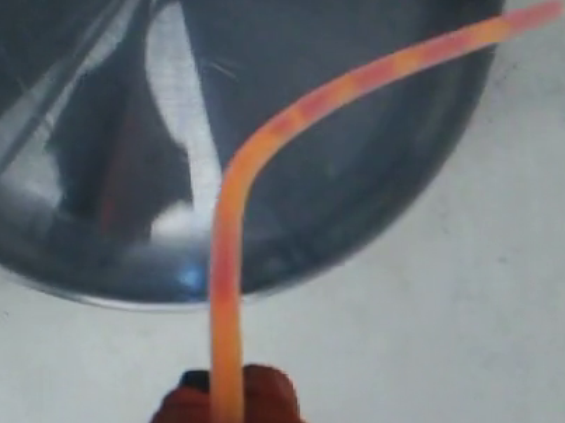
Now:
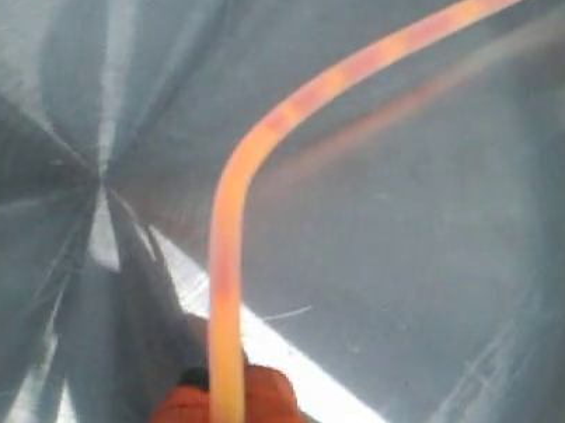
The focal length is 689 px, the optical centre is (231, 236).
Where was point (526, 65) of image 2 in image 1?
out of view
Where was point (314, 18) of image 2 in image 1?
out of view
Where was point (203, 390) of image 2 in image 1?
on the gripper
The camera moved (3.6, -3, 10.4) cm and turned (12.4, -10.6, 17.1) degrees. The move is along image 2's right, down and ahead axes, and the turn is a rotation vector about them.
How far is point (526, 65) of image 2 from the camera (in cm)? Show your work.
Match in image 1: out of view, so can't triangulate
Estimated depth ≈ 16.7 cm
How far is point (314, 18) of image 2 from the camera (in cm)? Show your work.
Match in image 1: out of view, so can't triangulate
Estimated depth ≈ 16.9 cm
